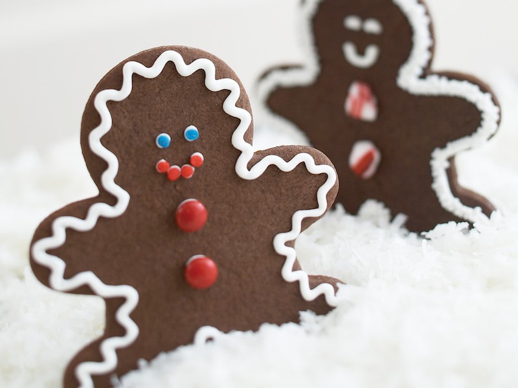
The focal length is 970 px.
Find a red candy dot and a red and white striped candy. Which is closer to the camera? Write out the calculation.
Red candy dot: at (201, 272), depth ~ 27.6 cm
Red and white striped candy: at (361, 102), depth ~ 35.3 cm
Comparison: 27.6 < 35.3
Closer: red candy dot
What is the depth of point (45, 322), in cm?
30.2
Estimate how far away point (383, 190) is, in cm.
35.0
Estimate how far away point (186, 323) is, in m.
0.28
